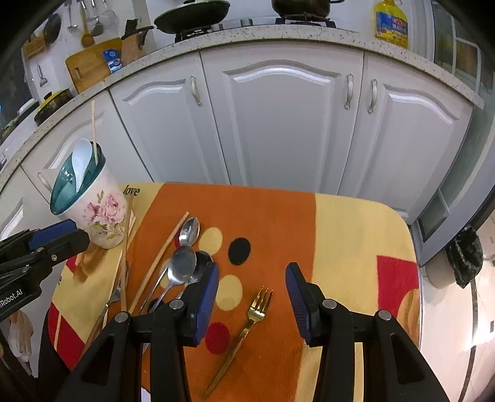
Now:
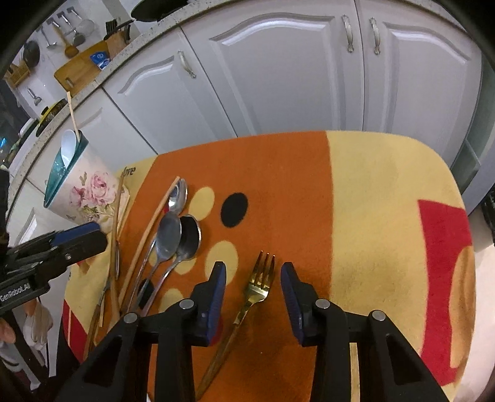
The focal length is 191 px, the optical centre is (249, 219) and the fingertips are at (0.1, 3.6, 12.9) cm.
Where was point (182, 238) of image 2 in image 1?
[196, 269]
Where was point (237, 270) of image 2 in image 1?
[241, 299]
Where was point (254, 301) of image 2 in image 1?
[255, 320]
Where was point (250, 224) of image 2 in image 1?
[253, 265]
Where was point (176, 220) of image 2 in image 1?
[192, 254]
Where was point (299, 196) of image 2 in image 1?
[290, 247]
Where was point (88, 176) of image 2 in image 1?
[104, 194]
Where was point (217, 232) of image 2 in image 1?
[225, 267]
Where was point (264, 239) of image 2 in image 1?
[263, 278]
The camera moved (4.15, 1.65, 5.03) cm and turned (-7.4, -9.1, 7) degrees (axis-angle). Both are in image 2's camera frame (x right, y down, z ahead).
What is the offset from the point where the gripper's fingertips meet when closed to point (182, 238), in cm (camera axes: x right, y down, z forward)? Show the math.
In image 1: (196, 269)
Lens distortion: small
Without the rotation = (196, 269) rotated by (7.4, 9.1, -7) degrees = (233, 246)
Shift in x = 233 - 182 = 51 px
Pixels from centre = 233 - 249 = -16 px
Depth = (focal length · move right - pixels from centre · move ahead) / shift = (191 · 4.15 - (-16) · 5.03) / 51 = (792.65 - (-80.48)) / 51 = 873.13 / 51 = 17.1 cm
Right of the camera ≈ -6.2 cm
Down from the camera ≈ 1.8 cm
Offset = (right, down, depth) - fingertips = (-6.2, 1.8, 17.1) - (0.1, 3.6, 12.9) = (-6.3, -1.8, 4.2) cm
If I closed now, would that point be between the fingertips? no
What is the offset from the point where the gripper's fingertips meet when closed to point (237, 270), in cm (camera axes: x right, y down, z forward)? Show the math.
In image 1: (241, 299)
Lens distortion: small
Without the rotation = (241, 299) rotated by (7.4, 9.1, -7) degrees = (279, 271)
Shift in x = 279 - 237 = 42 px
Pixels from centre = 279 - 249 = 30 px
Depth = (focal length · move right - pixels from centre · move ahead) / shift = (191 · 4.15 - 30 · 5.03) / 42 = (792.65 - 150.9) / 42 = 641.75 / 42 = 15.3 cm
Right of the camera = (x - centre x) · depth / focal length = (237 - 249) · 15.3 / 191 = -1.0 cm
Down from the camera = (y - centre y) · depth / focal length = (270 - 219) · 15.3 / 191 = 4.1 cm
Offset = (right, down, depth) - fingertips = (-1.0, 4.1, 15.3) - (0.1, 3.6, 12.9) = (-1.1, 0.5, 2.4) cm
If I closed now, would that point be between the fingertips? no
